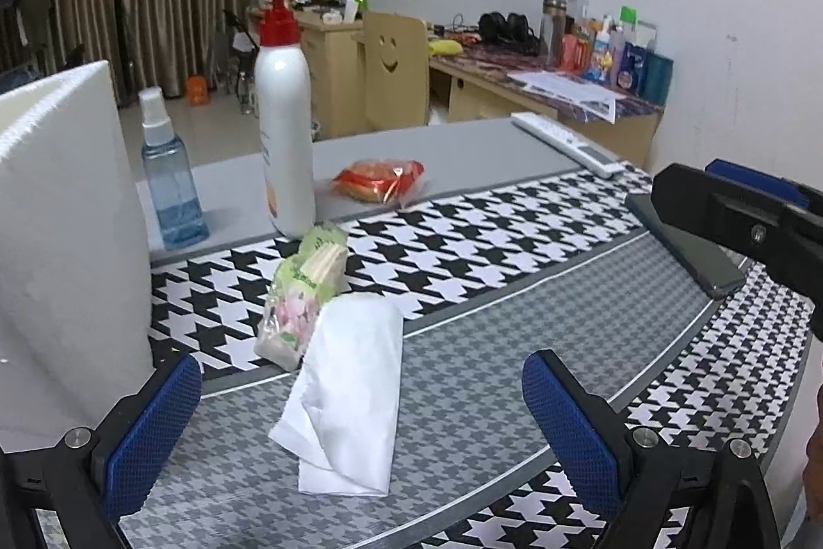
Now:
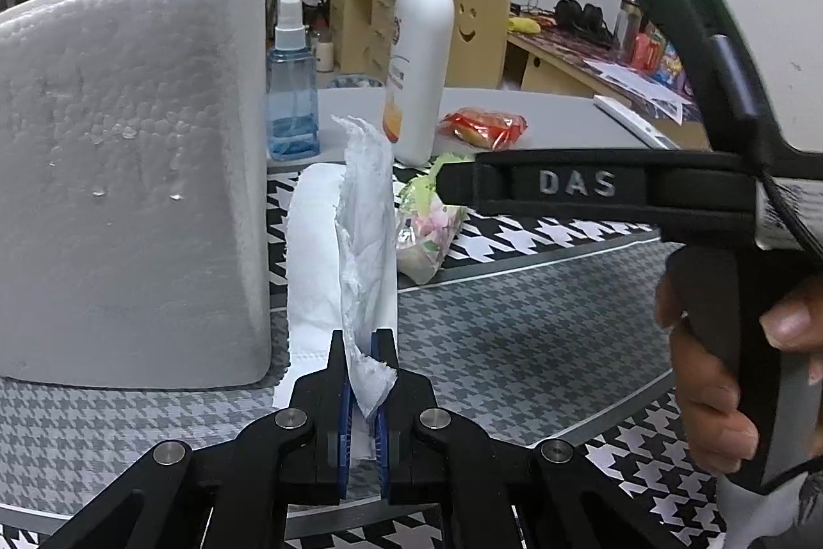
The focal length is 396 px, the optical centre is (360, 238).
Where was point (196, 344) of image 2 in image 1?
hidden
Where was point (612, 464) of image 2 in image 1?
[501, 537]
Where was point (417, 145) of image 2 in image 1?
[295, 217]
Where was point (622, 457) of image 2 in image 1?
[514, 528]
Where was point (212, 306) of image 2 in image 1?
[69, 427]
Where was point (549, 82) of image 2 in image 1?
[476, 101]
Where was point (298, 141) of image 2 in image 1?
[186, 228]
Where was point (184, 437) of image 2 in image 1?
hidden
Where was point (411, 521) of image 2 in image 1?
out of view
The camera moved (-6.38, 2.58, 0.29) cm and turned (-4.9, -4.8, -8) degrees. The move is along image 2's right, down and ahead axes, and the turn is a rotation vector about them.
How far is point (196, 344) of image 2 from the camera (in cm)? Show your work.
Same point in image 1: hidden, so can't triangulate
Depth ≈ 13.5 cm
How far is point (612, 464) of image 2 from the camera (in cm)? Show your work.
Same point in image 1: (501, 537)
Lens distortion: too large to triangulate
Depth ≈ 13.9 cm
